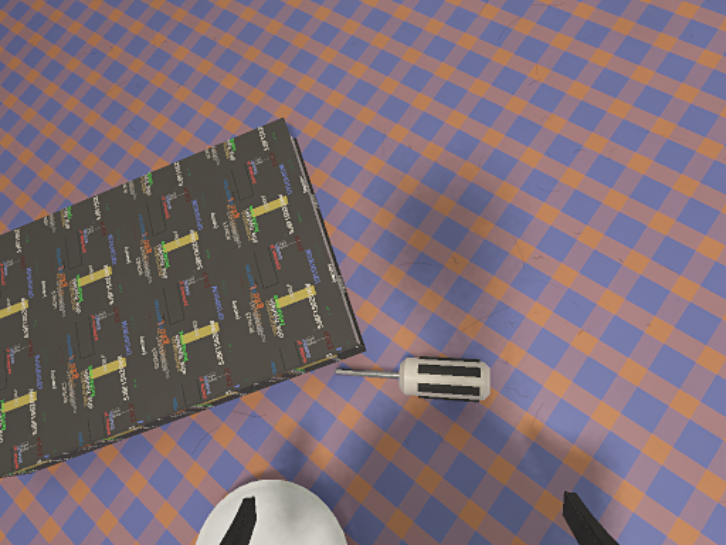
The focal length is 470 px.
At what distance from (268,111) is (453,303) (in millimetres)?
186

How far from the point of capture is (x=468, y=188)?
28.8 cm

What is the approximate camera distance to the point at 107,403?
26.7cm

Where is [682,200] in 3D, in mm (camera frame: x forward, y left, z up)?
(262, -177, 40)

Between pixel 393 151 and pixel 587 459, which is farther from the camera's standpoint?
pixel 393 151

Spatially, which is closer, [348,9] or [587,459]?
[587,459]

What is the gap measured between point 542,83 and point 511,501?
245mm

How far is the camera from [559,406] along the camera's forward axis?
9.68 inches

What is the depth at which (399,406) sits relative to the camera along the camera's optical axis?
0.261 metres

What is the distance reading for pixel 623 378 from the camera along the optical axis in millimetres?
244

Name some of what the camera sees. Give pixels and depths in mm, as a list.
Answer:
- screwdriver (437, 378): 242 mm
- book (166, 300): 278 mm

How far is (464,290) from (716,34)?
0.218 metres

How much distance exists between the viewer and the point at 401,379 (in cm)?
24.6

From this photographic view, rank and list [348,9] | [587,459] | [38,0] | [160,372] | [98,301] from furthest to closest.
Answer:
1. [38,0]
2. [348,9]
3. [98,301]
4. [160,372]
5. [587,459]

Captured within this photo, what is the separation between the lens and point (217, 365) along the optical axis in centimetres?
26.1

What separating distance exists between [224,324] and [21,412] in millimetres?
132

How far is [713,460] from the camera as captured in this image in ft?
0.744

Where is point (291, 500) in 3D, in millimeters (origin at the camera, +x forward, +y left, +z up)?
(251, 38, -121)
